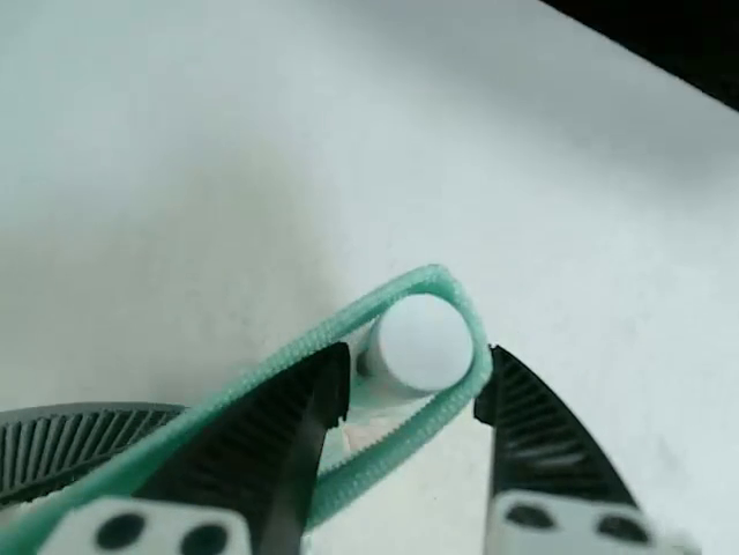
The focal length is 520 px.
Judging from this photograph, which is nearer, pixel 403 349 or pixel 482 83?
pixel 403 349

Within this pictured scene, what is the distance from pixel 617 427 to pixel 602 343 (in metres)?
0.05

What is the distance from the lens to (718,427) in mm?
309

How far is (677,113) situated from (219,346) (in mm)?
346

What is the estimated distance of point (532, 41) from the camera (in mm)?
379

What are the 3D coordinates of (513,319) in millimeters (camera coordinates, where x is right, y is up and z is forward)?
(81, -26, 319)

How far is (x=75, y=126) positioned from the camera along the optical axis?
0.34m

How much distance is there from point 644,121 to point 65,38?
40.2 cm

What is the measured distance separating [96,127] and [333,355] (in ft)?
0.96

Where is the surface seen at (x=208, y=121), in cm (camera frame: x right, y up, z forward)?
(-11.3, 10.2, 34.3)

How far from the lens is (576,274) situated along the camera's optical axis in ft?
1.08

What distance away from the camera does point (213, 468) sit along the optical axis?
0.292ft

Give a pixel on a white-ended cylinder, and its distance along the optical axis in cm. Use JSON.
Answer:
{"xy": [423, 342], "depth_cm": 12.1}

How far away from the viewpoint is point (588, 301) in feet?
1.07

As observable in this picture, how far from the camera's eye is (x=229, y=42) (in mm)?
360

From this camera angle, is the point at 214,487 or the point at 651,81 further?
the point at 651,81

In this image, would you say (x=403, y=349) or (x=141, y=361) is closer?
(x=403, y=349)

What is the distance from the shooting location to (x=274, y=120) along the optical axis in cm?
34.7
